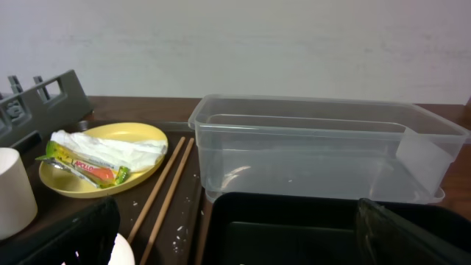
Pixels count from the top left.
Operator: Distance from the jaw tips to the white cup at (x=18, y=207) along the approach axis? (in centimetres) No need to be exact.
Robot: approximately 13 centimetres
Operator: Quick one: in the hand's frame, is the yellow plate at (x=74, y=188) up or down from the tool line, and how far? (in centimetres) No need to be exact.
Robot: down 14 centimetres
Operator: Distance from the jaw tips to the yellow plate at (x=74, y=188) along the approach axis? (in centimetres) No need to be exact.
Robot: approximately 20 centimetres
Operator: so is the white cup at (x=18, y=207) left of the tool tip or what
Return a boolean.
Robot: true
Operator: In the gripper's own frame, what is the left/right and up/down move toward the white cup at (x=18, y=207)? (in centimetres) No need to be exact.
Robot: left 24 centimetres and down 12 centimetres
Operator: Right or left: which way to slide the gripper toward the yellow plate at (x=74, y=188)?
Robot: left
